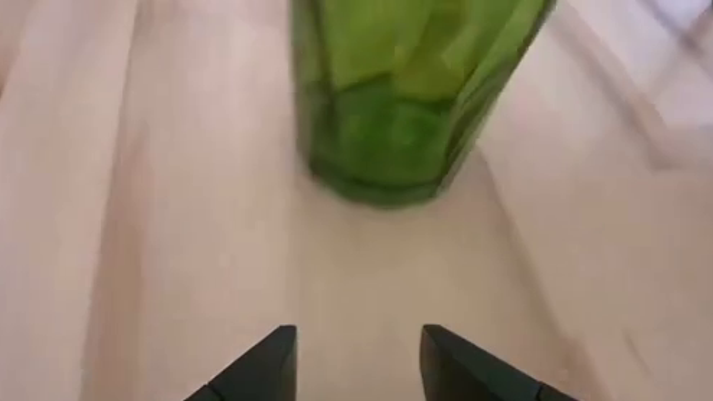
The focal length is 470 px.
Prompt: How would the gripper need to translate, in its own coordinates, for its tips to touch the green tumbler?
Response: right by 1.1 cm, up by 6.2 cm and forward by 3.5 cm

